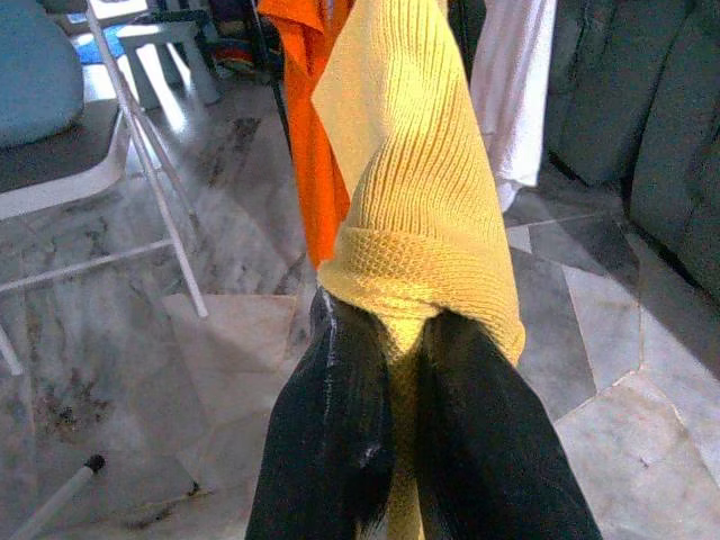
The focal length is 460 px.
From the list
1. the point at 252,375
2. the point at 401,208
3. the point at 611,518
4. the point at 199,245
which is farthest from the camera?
the point at 199,245

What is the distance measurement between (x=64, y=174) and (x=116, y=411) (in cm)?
43.2

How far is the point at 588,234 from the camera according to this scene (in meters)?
1.044

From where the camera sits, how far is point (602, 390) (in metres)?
0.794

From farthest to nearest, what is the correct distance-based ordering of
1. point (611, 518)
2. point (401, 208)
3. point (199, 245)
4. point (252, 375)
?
point (199, 245)
point (252, 375)
point (611, 518)
point (401, 208)

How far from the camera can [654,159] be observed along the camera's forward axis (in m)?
0.877

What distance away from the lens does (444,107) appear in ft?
0.339

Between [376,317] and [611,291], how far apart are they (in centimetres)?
99.4

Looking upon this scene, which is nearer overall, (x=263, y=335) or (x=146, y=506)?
(x=146, y=506)

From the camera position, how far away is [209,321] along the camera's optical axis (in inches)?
37.81

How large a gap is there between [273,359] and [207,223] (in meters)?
0.485

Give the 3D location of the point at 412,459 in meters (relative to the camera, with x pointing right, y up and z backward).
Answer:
(0.008, -0.031, -0.075)

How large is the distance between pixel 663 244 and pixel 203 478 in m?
1.041

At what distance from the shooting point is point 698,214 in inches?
31.63

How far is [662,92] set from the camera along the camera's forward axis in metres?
0.830

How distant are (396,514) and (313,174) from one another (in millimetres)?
728

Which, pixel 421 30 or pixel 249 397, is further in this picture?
pixel 249 397

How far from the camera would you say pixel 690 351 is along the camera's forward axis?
0.831 meters

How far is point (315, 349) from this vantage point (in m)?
0.070

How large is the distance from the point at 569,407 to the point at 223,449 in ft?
1.964

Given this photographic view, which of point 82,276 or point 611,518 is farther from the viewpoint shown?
point 82,276

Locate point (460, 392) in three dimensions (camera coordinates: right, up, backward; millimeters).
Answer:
(14, -17, -64)

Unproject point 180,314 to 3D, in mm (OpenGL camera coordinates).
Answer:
(-392, -93, -978)
